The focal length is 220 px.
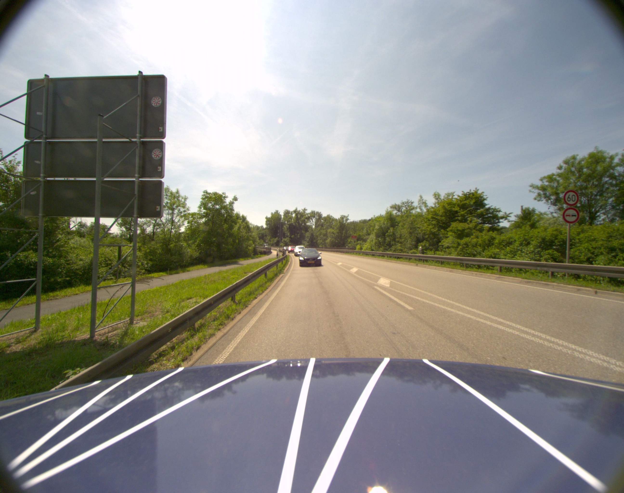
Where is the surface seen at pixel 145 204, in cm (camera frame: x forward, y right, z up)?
(425, -326, 85)

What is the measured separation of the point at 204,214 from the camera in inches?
777

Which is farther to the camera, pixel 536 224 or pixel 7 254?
pixel 536 224

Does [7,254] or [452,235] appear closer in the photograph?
[7,254]

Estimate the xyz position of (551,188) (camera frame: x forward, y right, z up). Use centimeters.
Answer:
(2841, 3094, 787)

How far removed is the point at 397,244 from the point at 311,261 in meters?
12.7

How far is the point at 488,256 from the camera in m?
12.9

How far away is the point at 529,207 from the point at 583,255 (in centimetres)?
3268

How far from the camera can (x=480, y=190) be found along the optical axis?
19.4 meters

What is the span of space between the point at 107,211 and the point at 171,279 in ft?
31.7

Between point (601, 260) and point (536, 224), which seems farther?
point (536, 224)

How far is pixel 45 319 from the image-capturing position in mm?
6400

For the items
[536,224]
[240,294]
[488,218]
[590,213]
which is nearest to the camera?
[240,294]

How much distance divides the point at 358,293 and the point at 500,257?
10.2 m

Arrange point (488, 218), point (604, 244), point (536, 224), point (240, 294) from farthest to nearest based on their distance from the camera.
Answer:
point (536, 224), point (488, 218), point (604, 244), point (240, 294)

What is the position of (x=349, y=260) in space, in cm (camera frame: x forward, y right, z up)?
(2347, 386, -122)

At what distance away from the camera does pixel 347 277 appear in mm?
11306

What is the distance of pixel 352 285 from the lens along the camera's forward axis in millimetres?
9164

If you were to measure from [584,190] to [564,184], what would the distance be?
6.11 ft

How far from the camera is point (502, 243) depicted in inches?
494

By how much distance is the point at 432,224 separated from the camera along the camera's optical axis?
22.4 meters

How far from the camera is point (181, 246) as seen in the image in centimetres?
1857

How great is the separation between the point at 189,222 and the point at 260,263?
302 inches
